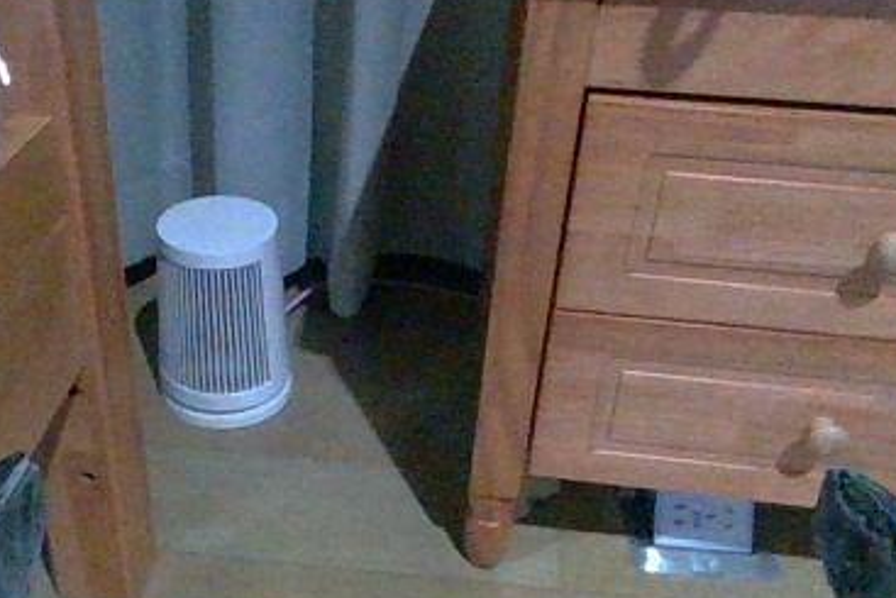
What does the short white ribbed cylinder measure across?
roughly 0.113 metres

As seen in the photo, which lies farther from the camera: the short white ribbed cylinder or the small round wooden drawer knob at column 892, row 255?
The short white ribbed cylinder, by depth.

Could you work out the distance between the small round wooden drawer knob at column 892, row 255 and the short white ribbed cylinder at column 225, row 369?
~0.553 metres

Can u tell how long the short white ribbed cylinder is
Estimated 0.219 metres.

